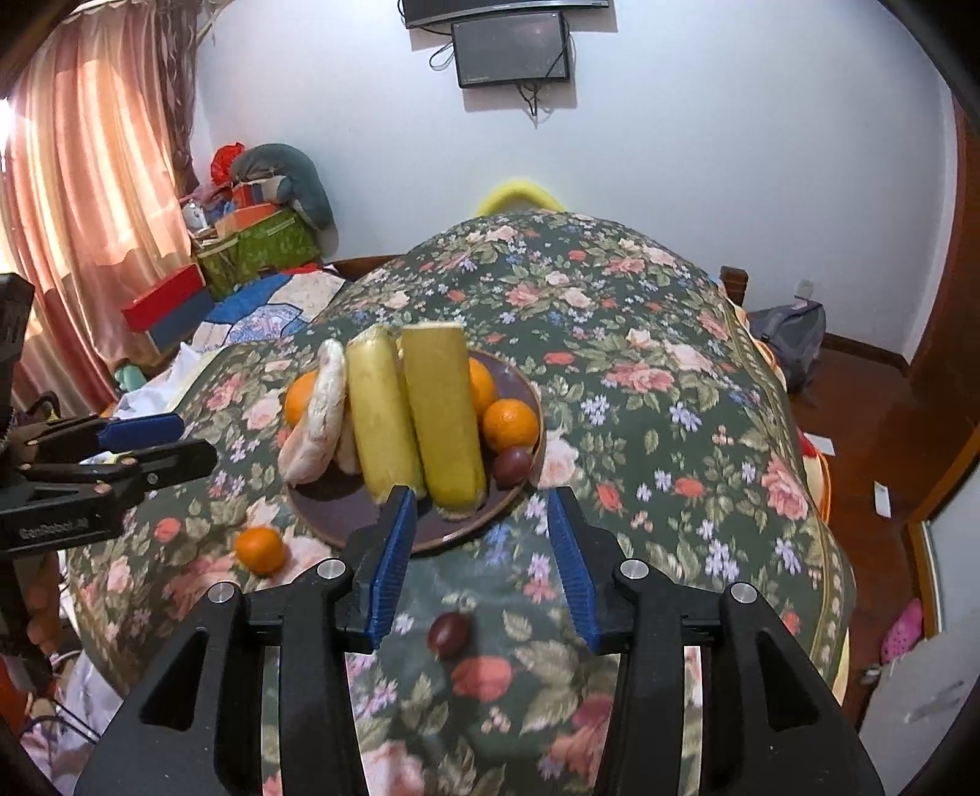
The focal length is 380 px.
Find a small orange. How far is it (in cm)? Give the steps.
Location: (512, 424)
Edges: (506, 399), (513, 446)
Apparent span = √((513 − 506)² + (446 − 399)²) = 48 px
Physical span ≈ 2.9 cm
Distance from the camera = focal length × physical span ÷ apparent span = 380 × 2.9 ÷ 48 = 23.0 cm
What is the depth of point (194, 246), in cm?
126.6
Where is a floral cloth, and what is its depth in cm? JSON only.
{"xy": [672, 438], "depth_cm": 25.3}
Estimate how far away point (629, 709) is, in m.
0.04
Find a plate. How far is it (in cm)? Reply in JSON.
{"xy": [335, 504], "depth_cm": 23.8}
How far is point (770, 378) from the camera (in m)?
0.35
